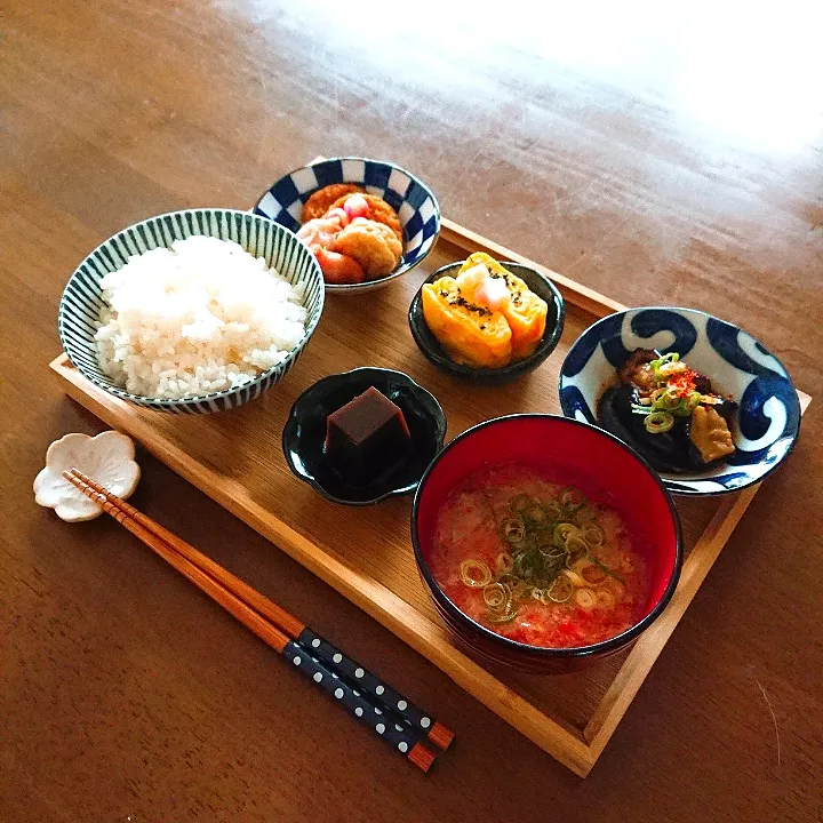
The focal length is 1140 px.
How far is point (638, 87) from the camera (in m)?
0.742
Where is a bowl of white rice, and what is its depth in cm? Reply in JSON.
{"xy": [192, 310], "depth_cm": 54.8}
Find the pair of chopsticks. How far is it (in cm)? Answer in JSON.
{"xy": [286, 633], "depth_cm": 49.8}
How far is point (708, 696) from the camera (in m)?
0.483
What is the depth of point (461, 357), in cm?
55.2
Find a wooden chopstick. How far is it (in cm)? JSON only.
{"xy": [293, 625], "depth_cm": 49.8}
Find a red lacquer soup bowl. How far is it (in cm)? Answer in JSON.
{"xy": [576, 470], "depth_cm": 50.0}
